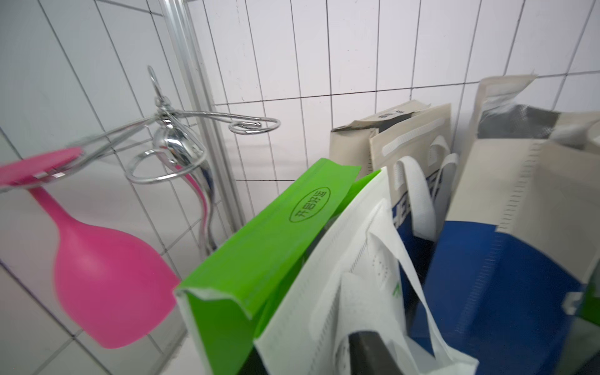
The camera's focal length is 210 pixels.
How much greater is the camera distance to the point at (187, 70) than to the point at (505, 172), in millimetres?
about 219 millimeters
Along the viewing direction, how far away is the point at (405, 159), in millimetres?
about 220 millimeters
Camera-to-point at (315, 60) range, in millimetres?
about 362 millimeters
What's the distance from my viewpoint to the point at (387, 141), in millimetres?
about 203 millimeters
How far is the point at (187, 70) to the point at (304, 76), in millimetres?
about 215 millimeters
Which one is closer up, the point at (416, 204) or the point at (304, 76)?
the point at (416, 204)
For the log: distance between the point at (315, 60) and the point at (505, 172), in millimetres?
about 312 millimeters
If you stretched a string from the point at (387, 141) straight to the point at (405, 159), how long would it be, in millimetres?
about 34 millimeters
